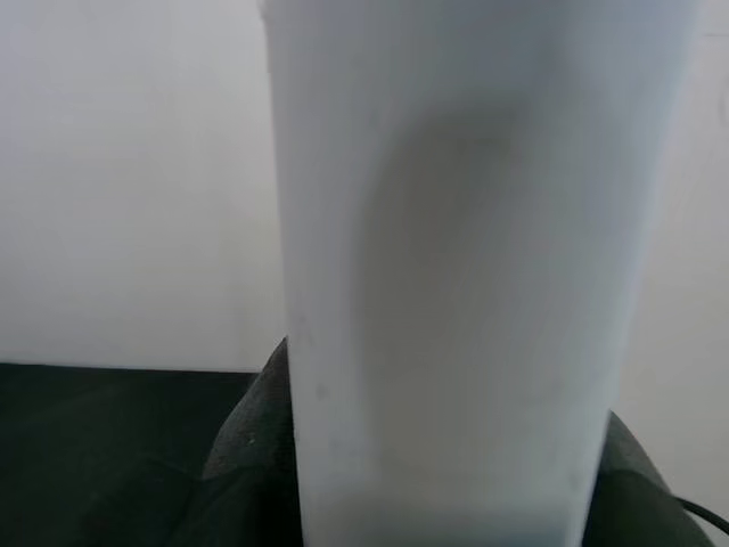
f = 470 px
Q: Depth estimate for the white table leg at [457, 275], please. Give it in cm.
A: I'd say 5.6 centimetres.
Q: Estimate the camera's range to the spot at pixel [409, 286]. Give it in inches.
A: Approximately 2.3 inches.
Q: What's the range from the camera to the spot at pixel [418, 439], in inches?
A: The spot at pixel [418, 439] sits about 2.5 inches away.
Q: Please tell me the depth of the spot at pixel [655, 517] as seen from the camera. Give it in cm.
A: It's 6.3 centimetres away.
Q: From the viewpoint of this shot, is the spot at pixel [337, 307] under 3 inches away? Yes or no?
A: yes
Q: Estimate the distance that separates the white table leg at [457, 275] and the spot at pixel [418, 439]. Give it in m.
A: It's about 0.024 metres.
